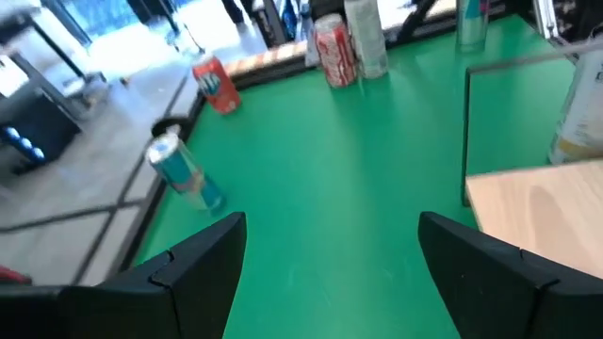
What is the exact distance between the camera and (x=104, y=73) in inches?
160.36

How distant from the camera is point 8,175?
298.9 centimetres

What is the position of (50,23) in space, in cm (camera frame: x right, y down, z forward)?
(-328.6, -193.3, 390.5)

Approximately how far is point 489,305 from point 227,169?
52.3 centimetres

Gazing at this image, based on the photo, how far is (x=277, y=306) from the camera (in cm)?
34.8

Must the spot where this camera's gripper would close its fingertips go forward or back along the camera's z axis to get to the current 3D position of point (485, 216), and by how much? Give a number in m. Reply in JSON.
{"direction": "forward", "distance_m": 0.191}

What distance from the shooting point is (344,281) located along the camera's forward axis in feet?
1.137

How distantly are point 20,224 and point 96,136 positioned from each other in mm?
1035

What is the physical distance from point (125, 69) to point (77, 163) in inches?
72.54

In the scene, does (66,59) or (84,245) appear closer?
(84,245)

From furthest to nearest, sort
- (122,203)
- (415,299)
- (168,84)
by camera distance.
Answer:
(168,84) > (122,203) > (415,299)

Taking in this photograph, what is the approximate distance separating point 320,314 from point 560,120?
336 mm

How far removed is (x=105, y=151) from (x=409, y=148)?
299.2cm

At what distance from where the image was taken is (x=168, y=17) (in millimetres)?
4350

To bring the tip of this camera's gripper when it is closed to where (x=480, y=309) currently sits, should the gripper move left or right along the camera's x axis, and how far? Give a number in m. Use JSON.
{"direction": "right", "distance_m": 0.034}

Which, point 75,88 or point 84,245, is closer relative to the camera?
point 84,245

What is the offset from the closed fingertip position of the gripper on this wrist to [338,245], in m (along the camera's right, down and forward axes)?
(0.033, 0.072, 0.271)

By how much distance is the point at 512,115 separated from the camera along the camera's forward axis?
43.3cm

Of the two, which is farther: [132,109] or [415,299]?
[132,109]

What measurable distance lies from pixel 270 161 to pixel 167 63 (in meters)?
3.971

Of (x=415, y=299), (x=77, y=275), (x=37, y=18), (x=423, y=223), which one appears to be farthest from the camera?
(x=37, y=18)

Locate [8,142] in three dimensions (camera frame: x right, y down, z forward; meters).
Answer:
(-2.607, -0.262, 2.664)

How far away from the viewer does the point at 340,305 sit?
32.8 cm

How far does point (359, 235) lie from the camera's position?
38.0cm

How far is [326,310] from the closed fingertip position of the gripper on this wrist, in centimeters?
25.6

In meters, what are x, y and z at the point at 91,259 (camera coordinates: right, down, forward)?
(-1.259, 0.517, 1.789)

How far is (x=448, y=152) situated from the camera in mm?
426
